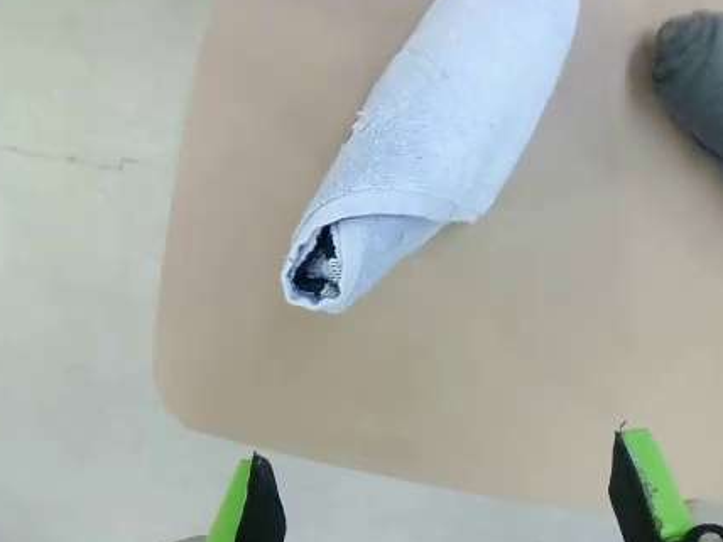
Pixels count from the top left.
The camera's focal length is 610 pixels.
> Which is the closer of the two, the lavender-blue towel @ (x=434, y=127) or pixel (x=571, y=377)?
The lavender-blue towel @ (x=434, y=127), by the look of it.
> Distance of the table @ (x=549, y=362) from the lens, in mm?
Close to 399 mm.
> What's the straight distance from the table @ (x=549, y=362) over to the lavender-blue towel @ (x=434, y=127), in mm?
I get 232 mm.
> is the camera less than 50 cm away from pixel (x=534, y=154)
Yes
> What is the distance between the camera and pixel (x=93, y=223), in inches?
Maybe 51.2 in.
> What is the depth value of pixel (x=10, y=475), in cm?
Roughly 150.8 cm from the viewpoint.
